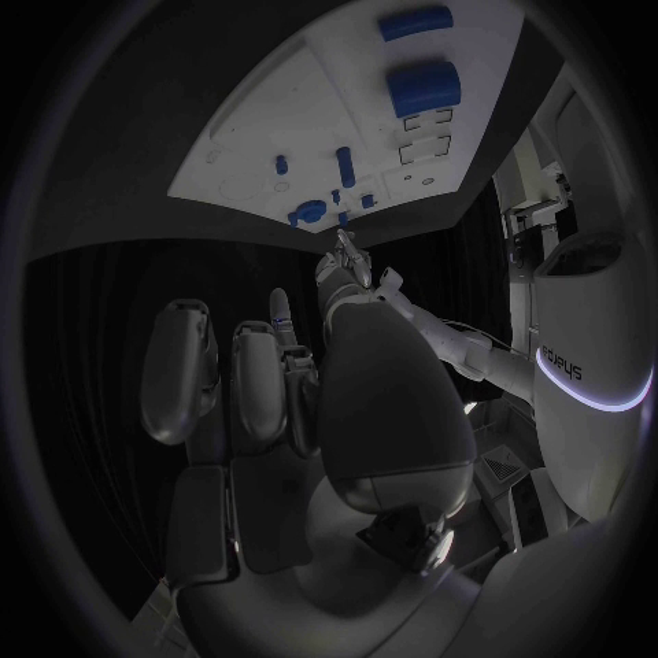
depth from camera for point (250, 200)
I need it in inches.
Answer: approximately 10.2 inches
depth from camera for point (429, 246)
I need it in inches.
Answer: approximately 45.8 inches
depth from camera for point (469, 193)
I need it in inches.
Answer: approximately 12.6 inches
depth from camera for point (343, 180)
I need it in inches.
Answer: approximately 7.2 inches
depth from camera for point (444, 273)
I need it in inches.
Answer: approximately 46.6 inches
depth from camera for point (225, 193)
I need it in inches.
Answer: approximately 8.6 inches
